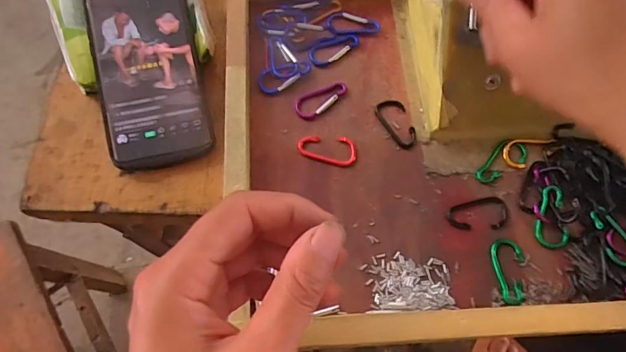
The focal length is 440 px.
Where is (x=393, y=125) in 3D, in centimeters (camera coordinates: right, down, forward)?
(6.2, -3.9, 34.6)

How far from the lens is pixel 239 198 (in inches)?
7.25

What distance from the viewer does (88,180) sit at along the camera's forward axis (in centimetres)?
33.7

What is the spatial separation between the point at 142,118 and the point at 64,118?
0.076m

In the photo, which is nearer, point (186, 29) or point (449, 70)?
point (449, 70)

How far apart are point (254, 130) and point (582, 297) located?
257 mm

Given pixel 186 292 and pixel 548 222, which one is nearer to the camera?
pixel 186 292

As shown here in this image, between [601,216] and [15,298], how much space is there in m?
0.578

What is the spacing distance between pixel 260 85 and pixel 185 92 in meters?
0.059

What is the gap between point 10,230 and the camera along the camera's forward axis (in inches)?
20.70

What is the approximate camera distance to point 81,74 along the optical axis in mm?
342

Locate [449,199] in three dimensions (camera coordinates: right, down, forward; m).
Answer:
(0.099, 0.017, 0.322)

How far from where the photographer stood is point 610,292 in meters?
0.295

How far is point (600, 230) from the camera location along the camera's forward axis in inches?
12.33

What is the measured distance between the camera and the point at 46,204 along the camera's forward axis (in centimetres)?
32.9

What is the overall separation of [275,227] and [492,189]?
0.669 feet

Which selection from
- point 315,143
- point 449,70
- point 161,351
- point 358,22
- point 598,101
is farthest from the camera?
point 358,22

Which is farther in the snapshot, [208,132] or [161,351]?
[208,132]

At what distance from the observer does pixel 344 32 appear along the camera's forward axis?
0.375m

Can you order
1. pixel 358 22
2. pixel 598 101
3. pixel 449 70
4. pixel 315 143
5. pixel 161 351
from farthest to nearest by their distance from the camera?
pixel 358 22, pixel 315 143, pixel 449 70, pixel 598 101, pixel 161 351

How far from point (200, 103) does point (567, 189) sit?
283mm

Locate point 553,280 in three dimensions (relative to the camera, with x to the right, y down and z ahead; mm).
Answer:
(164, 71, 302)

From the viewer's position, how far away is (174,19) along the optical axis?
0.358 m
